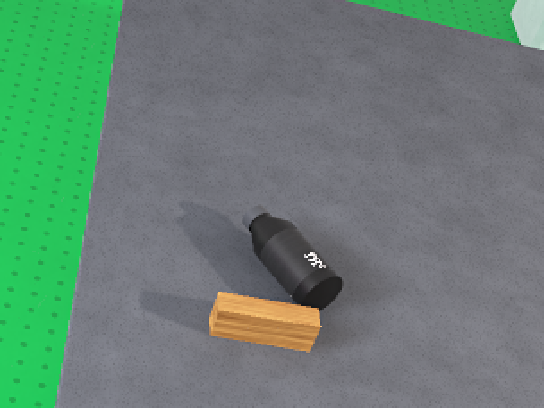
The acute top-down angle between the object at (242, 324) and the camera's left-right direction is 4°.
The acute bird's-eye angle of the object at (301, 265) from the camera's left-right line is 55°.
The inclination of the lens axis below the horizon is 36°.
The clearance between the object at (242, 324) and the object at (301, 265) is 0.02 meters.
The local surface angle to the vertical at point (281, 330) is 1°.
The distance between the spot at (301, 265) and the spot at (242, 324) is 0.10 meters.
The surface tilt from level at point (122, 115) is 0°.
